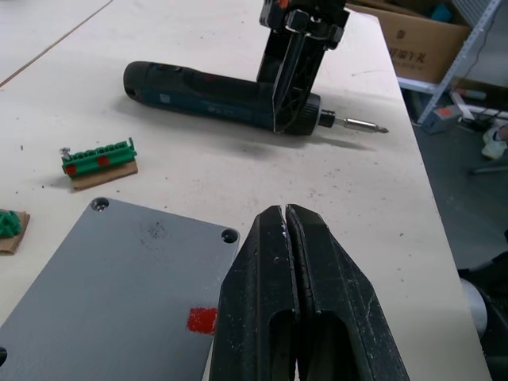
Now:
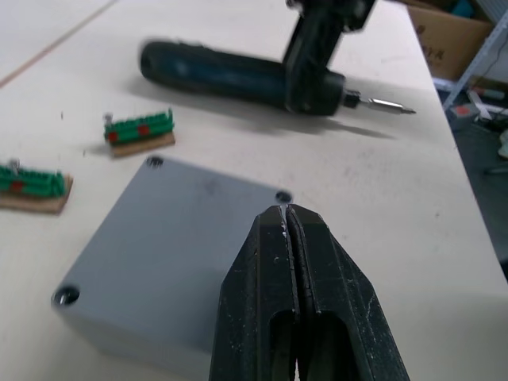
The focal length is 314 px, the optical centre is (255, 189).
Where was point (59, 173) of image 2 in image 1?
[12, 212]
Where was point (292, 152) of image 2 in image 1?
[257, 176]
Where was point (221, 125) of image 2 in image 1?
[185, 151]
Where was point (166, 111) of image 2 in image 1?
[127, 140]
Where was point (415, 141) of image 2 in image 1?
[382, 159]
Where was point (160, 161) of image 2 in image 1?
[106, 204]
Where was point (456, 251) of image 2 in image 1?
[419, 273]
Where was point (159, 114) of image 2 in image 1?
[120, 144]
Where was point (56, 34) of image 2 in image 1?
[21, 59]
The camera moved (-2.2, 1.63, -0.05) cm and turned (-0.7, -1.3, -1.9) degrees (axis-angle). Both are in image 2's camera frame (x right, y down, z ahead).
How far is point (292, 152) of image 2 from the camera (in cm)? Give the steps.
Match in image 1: (257, 176)
Lens distortion: small
With the camera's turn undone = (257, 176) rotated by (0.7, 1.3, 1.9) degrees = (265, 172)
Disparity in x = 265 - 292 = -27 px
Pixels from centre = 265 - 255 = 10 px
Depth = (focal length · move right - pixels from centre · move ahead) / disparity = (314 · (-2.2) - 10 · (-0.05)) / (-27) = (-690.8 - (-0.5)) / (-27) = -690.3 / (-27) = 25.6 cm
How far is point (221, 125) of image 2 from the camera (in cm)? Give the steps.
Match in image 1: (185, 151)
Lens distortion: small
With the camera's turn undone = (185, 151) rotated by (0.7, 1.3, 1.9) degrees = (194, 145)
Disparity in x = 194 - 221 = -27 px
Pixels from centre = 194 - 255 = -61 px
Depth = (focal length · move right - pixels from centre · move ahead) / disparity = (314 · (-2.2) - (-61) · (-0.05)) / (-27) = (-690.8 - 3.05) / (-27) = -693.85 / (-27) = 25.7 cm
